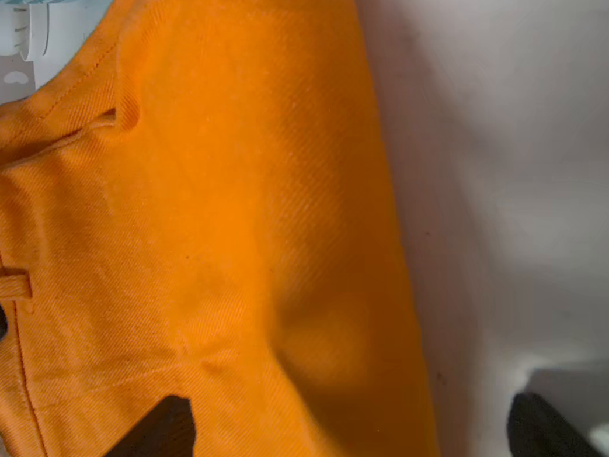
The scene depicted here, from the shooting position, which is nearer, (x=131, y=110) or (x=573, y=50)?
(x=573, y=50)

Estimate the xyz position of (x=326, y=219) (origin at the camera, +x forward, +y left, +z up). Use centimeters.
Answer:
(9.1, -0.6, 0.2)

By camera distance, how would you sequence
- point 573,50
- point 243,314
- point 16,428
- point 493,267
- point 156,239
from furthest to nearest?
1. point 16,428
2. point 156,239
3. point 243,314
4. point 493,267
5. point 573,50

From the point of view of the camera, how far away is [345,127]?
0.09 m

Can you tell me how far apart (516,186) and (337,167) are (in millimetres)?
40

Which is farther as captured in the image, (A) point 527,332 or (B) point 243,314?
(B) point 243,314

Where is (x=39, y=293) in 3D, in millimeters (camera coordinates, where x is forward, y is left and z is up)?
(201, 122, -27)

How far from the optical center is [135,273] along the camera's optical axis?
0.19 meters

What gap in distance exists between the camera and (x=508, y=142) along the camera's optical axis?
0.08m

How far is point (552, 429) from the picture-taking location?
0.08 m

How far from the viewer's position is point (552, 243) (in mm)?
79

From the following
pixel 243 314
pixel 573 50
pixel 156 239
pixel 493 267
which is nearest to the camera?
pixel 573 50

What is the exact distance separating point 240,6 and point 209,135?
3.6 centimetres

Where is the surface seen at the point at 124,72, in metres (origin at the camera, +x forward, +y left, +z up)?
(0.147, 0.065, 0.054)

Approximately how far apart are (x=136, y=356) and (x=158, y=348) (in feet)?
0.05

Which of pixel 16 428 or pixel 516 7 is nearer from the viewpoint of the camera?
pixel 516 7

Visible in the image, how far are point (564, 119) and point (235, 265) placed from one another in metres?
0.10

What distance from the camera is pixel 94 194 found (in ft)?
0.62

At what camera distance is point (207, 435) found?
167 millimetres

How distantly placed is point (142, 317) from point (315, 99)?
0.14 metres

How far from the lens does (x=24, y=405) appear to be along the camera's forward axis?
213 mm

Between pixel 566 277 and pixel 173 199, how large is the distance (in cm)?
12.9

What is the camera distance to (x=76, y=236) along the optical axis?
0.642ft
